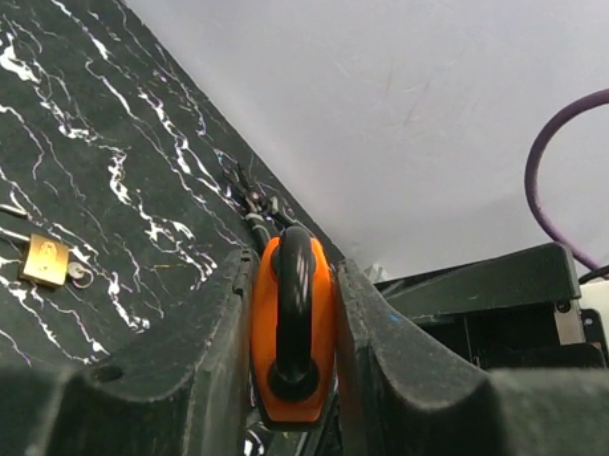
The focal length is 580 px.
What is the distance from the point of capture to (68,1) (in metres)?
0.630

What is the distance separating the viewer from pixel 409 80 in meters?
0.692

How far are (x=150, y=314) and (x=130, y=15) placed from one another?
41.2 centimetres

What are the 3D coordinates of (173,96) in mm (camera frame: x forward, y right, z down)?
(689, -160, -161)

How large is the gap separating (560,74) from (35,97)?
555 millimetres

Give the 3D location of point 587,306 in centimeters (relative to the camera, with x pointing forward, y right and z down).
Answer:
(23.4, 11.5, 3.2)

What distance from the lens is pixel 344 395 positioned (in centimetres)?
10.9

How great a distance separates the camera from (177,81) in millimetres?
712

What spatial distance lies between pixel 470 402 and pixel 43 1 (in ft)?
2.216

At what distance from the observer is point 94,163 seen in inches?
21.10

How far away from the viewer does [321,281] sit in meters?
0.129

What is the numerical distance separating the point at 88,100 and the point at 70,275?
0.211 metres

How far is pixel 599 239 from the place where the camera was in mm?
723

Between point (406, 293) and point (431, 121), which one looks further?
point (431, 121)

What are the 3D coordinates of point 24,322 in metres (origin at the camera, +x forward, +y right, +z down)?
(0.408, -0.199, 0.067)

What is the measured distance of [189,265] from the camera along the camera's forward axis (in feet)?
1.847

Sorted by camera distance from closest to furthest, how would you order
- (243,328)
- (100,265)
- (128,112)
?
(243,328)
(100,265)
(128,112)

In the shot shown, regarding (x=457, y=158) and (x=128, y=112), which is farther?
(x=457, y=158)

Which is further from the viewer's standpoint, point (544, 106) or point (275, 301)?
point (544, 106)

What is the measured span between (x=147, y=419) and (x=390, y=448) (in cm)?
2.7

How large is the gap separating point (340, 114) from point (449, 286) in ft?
1.748

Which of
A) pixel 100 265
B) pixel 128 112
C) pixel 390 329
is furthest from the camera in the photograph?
pixel 128 112

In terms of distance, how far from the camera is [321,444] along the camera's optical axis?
1.847 ft
